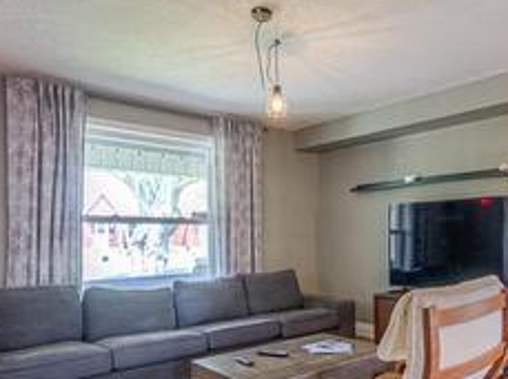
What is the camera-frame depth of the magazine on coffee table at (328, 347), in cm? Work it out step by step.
Edge pixels: (301, 347), (354, 346)
Physical size across the line of sight: about 36.9 cm
Size in the image = sqrt((354 - 301)^2 + (347 - 346)^2) = 53 px
Focal length: about 450 px
Distance = focal length * physical size / size in the image = 450 * 36.9 / 53 = 313.3 cm
